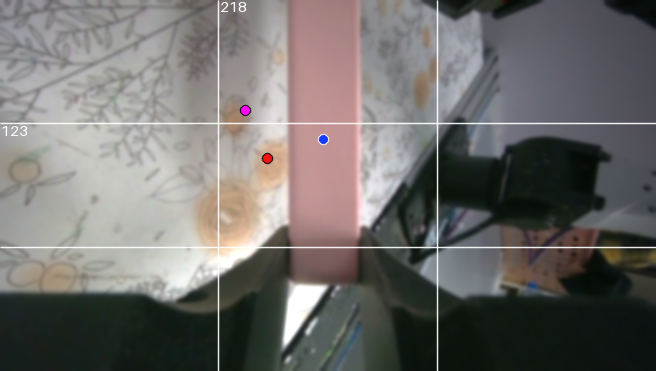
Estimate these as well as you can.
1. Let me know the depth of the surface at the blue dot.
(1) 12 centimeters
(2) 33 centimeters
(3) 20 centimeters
1
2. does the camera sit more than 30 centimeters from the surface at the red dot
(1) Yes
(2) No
2
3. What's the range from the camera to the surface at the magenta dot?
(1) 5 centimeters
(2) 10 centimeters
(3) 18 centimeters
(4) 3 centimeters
3
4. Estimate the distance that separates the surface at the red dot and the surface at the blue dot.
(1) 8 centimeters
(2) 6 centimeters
1
